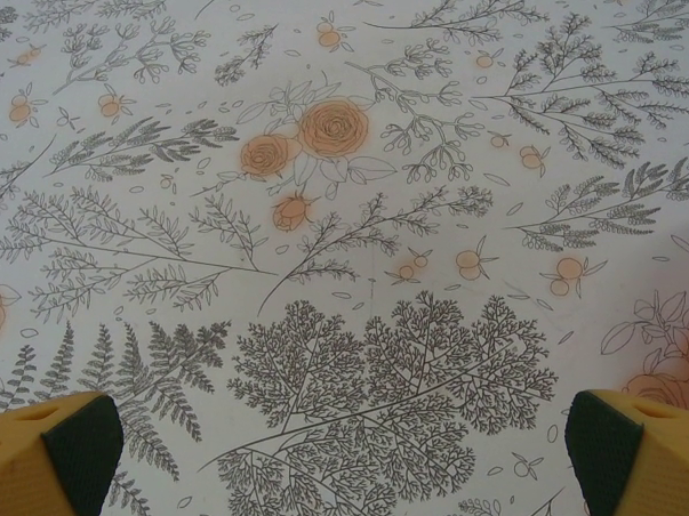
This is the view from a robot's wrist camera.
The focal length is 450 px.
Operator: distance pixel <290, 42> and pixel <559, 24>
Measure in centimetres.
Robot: about 16.2 cm
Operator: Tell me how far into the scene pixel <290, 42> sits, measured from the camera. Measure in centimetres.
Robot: about 27.5 cm
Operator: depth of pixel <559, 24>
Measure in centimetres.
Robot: about 26.6 cm
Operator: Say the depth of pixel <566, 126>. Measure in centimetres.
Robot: about 24.2 cm
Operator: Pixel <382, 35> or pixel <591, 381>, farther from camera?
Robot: pixel <382, 35>
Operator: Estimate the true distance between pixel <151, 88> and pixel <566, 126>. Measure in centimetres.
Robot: about 24.2 cm
